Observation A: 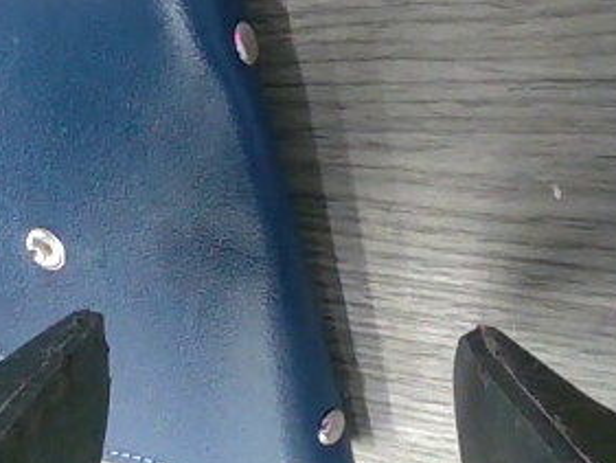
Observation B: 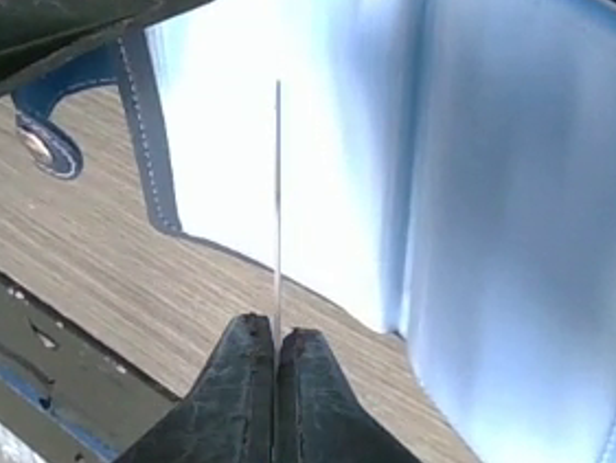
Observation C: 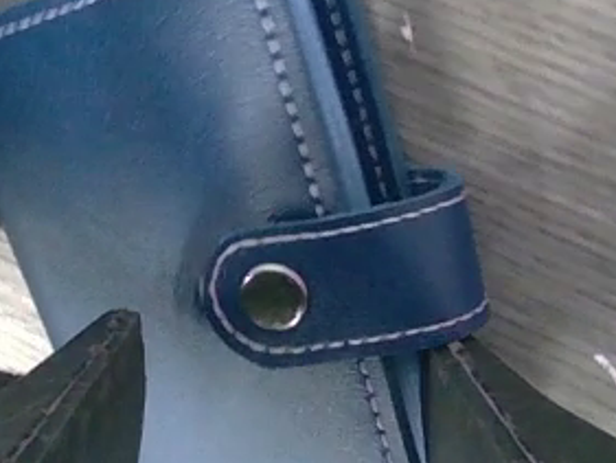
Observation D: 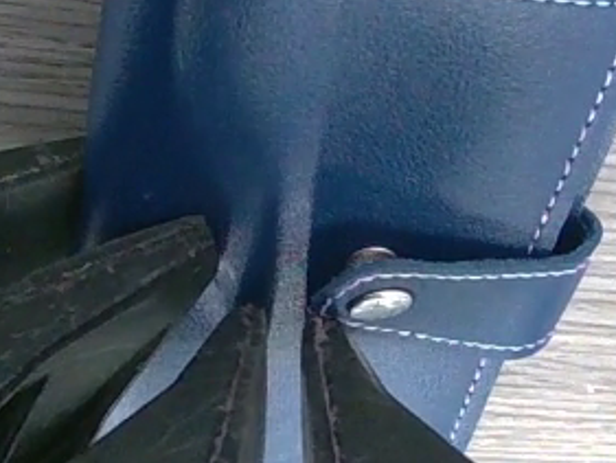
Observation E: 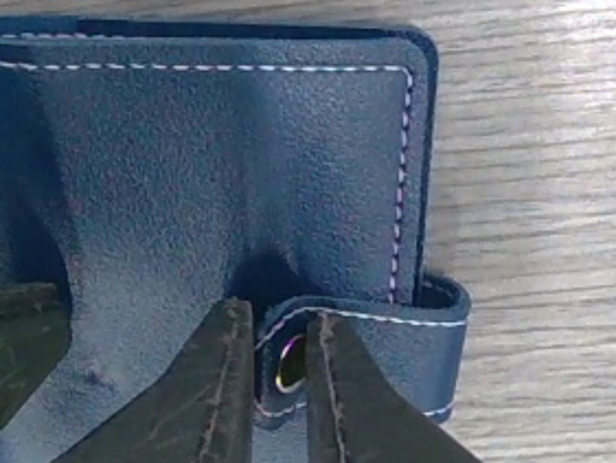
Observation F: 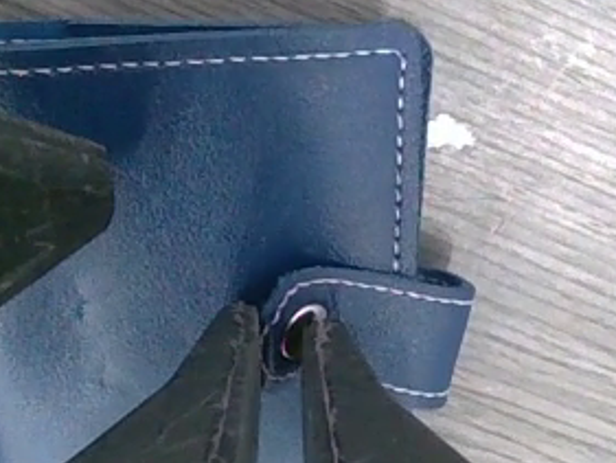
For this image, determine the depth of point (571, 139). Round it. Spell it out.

Sixteen centimetres.

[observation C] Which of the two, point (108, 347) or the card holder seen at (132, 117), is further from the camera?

The card holder seen at (132, 117).

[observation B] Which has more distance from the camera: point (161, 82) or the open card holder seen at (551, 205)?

Point (161, 82).

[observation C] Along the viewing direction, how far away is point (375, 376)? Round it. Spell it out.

Fourteen centimetres.

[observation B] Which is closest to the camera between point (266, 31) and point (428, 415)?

Point (266, 31).

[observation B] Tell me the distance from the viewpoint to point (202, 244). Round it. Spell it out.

Twenty-five centimetres.

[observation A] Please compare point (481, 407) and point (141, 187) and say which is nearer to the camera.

Point (481, 407).

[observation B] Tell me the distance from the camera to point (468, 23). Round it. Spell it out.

Fifteen centimetres.

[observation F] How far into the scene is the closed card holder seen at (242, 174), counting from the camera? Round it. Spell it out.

Fourteen centimetres.

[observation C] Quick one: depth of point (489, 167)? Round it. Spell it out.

Fourteen centimetres.

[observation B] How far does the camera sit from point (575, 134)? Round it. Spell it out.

Thirteen centimetres.

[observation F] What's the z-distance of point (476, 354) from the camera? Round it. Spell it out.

Eighteen centimetres.

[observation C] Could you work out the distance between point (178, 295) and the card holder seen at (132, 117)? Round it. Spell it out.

Three centimetres.

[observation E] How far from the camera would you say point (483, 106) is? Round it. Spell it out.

Sixteen centimetres.

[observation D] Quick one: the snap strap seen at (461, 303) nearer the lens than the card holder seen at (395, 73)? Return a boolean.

False

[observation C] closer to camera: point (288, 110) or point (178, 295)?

Point (288, 110).

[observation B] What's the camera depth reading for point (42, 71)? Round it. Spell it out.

Eighteen centimetres.

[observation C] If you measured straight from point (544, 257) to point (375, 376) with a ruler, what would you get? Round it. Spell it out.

Three centimetres.

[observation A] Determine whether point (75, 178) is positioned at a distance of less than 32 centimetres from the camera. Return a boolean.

True

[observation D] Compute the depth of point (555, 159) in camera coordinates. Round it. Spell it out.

Thirteen centimetres.

